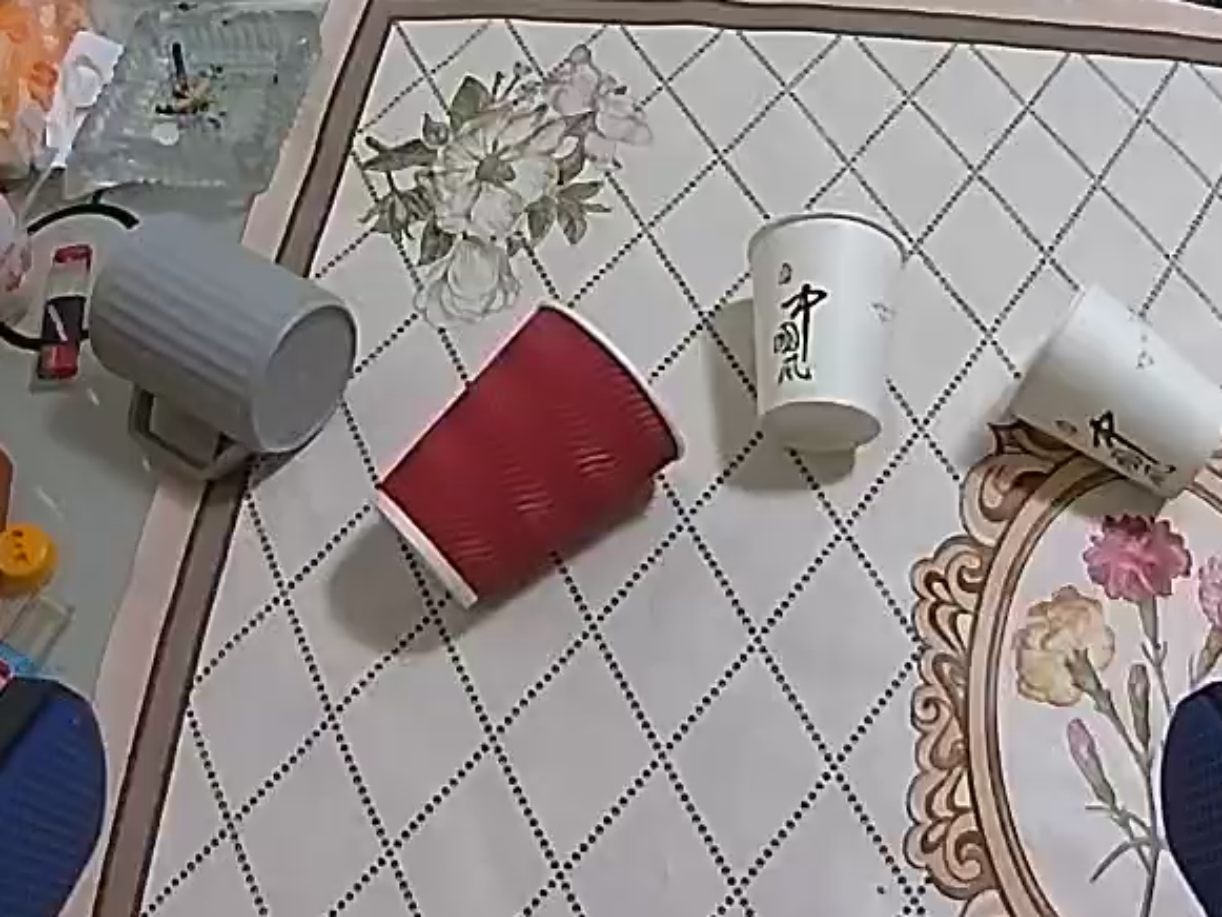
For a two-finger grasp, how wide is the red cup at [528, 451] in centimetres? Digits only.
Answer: 10.7
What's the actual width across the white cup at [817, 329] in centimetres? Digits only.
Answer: 5.6
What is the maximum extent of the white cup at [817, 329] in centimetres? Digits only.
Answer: 11.5
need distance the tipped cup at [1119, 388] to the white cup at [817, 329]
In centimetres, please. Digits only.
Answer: 13.0
